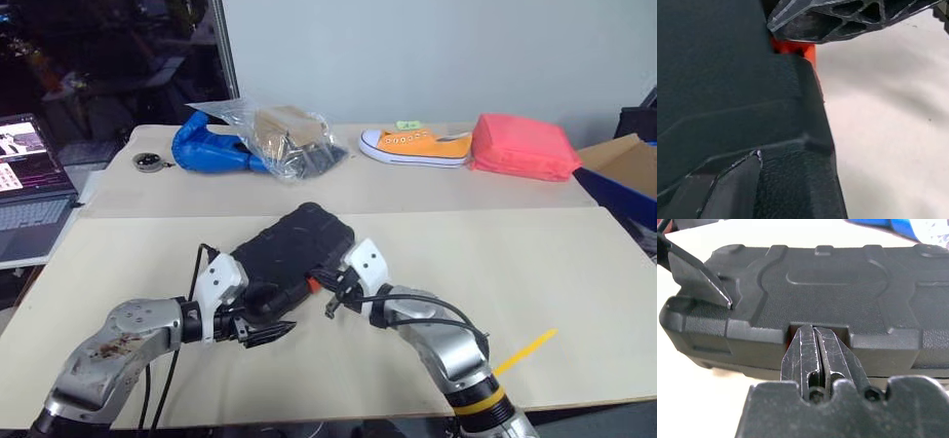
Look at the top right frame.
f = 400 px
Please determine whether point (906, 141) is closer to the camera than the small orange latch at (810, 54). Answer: no
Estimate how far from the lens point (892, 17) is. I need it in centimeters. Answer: 13.4 centimeters
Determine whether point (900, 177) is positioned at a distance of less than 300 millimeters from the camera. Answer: yes
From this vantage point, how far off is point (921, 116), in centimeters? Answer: 17.7 centimeters
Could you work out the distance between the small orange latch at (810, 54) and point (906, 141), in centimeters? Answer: 6.1 centimeters
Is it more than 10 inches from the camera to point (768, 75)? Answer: no
